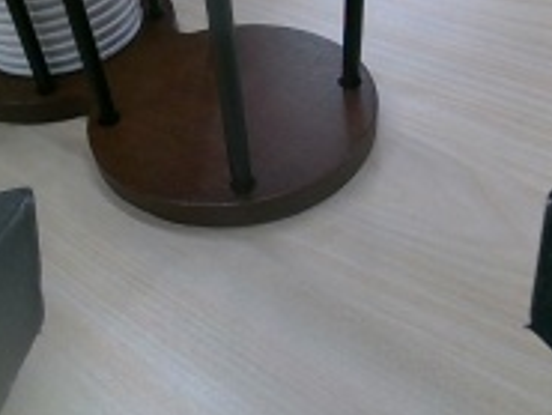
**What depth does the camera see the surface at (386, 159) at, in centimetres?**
About 22.9 centimetres

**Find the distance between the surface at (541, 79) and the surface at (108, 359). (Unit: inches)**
About 7.4 inches

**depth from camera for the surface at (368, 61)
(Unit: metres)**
About 0.270 metres

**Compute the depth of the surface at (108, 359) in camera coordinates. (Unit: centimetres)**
About 18.0 centimetres

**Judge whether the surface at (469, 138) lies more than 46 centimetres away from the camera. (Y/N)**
N

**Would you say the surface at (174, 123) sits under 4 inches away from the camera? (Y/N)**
N

